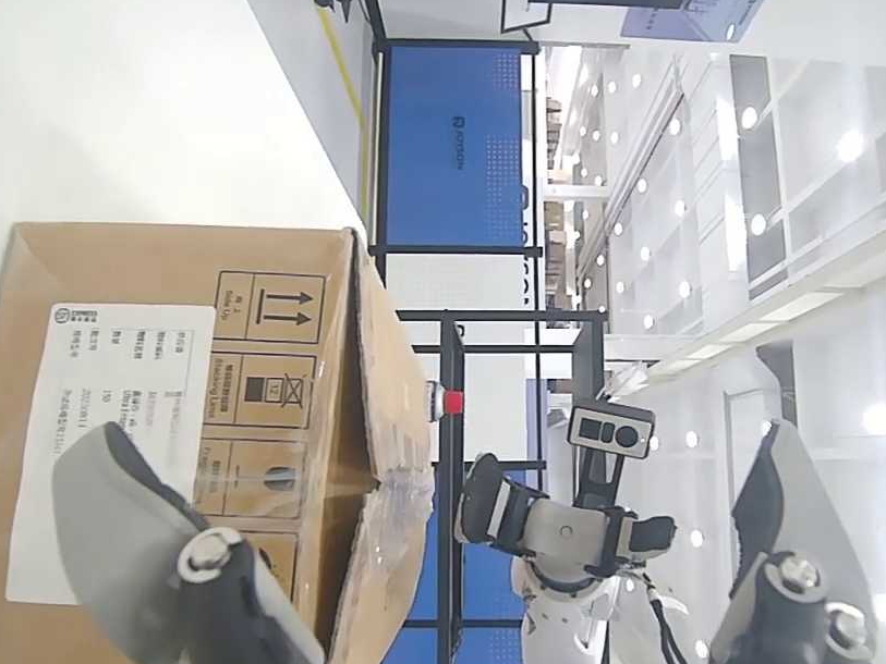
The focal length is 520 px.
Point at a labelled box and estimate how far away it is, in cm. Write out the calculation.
Position in the image: (256, 305)
Edges: (216, 303), (323, 310)
Size in pixels = √((323 − 216)² + (310 − 303)²) = 107 px
Actual size ≈ 4.6 cm
Distance = focal length × actual size ÷ size in pixels = 520 × 4.6 ÷ 107 = 22.4 cm
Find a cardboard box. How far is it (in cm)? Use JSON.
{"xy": [256, 365], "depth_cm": 21.7}
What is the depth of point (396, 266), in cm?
336.2
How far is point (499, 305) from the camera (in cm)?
335.2
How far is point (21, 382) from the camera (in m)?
0.21
